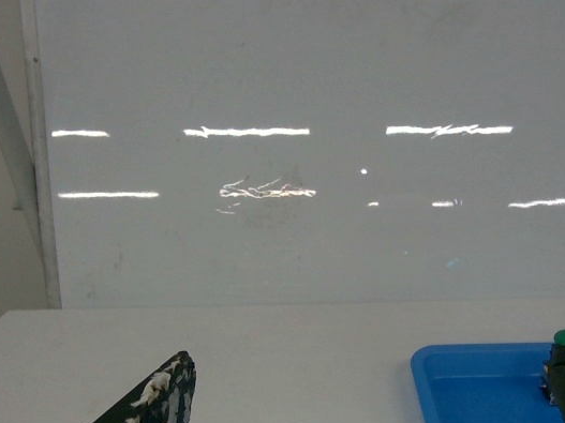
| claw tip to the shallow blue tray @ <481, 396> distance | 39.9 centimetres |
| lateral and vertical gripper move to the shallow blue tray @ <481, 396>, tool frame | right by 14.4 centimetres, down by 27.8 centimetres |
